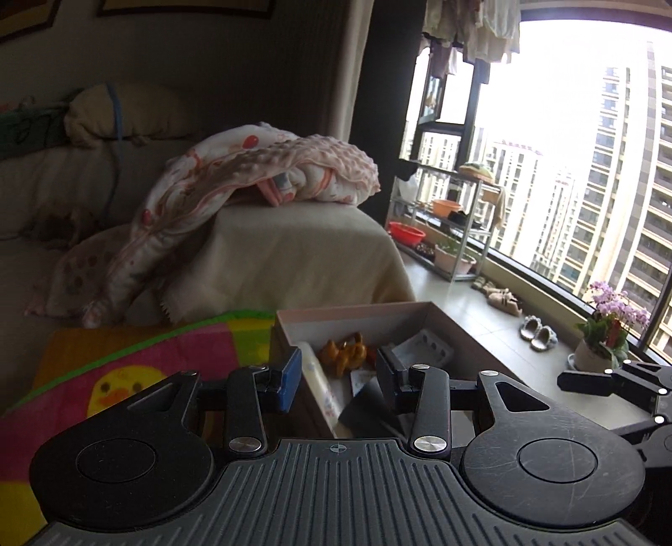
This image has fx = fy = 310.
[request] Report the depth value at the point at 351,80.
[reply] 0.659 m
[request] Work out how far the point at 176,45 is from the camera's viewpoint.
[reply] 0.775 m
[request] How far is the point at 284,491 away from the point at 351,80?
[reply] 0.804 m
